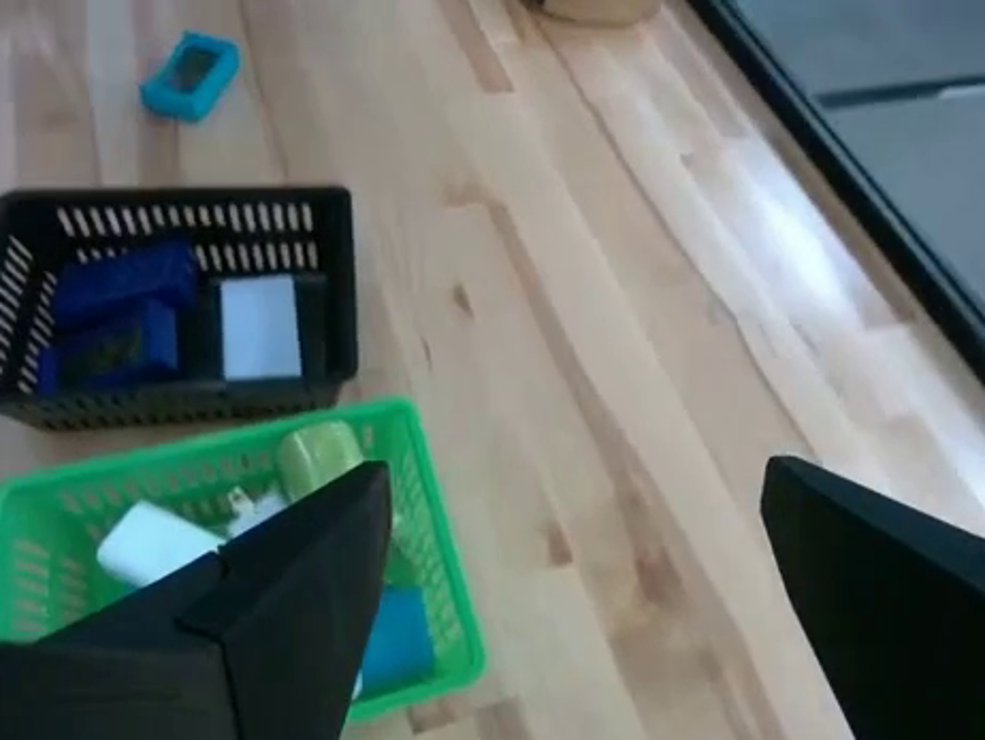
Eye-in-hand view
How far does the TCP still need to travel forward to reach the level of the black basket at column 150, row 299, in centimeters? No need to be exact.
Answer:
That'd be 21 cm.
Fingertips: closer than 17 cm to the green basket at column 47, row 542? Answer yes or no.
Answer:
No.
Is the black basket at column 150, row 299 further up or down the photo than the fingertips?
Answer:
In the photo, the black basket at column 150, row 299 appears further up.
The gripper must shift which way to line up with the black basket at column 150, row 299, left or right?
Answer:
Looks like left.
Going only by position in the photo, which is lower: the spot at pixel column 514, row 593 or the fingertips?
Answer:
The spot at pixel column 514, row 593 is lower in the photo.
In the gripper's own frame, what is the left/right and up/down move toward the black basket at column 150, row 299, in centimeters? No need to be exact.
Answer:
Move the gripper 18 cm to the left and 2 cm down.
